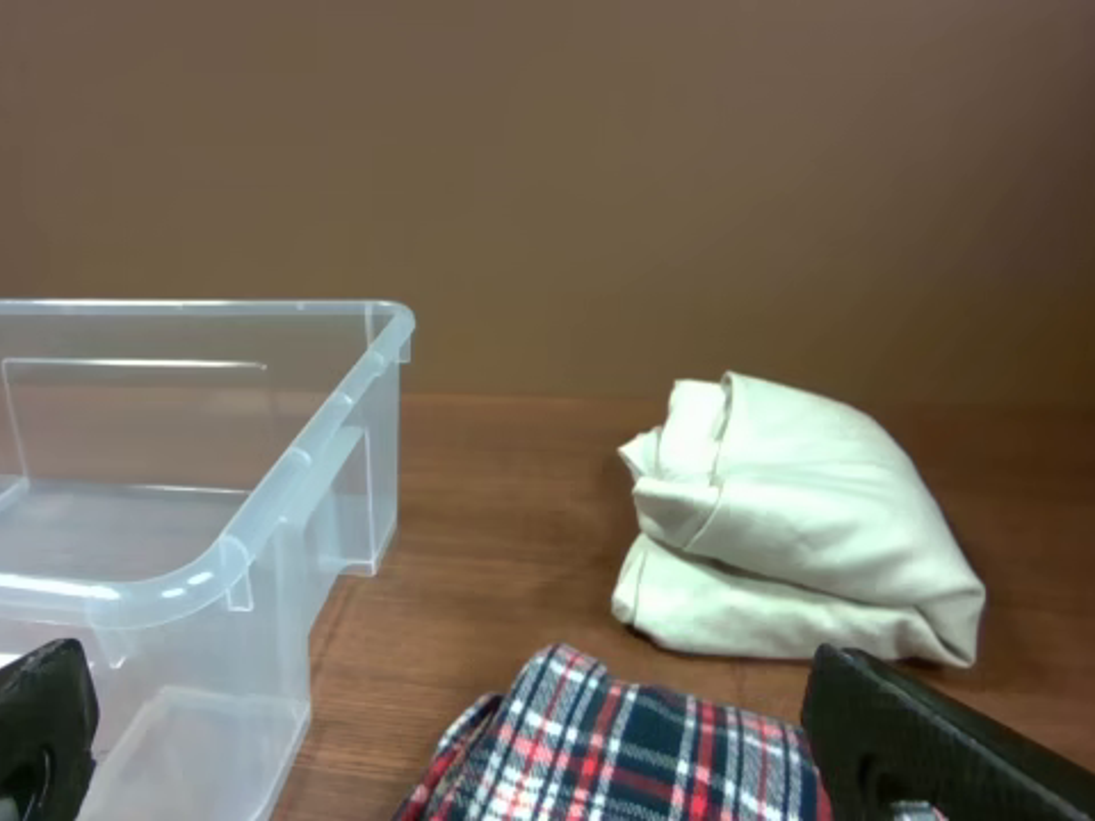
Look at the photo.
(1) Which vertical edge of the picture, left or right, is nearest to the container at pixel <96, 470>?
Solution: left
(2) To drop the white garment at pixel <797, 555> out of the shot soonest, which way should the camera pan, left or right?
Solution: left
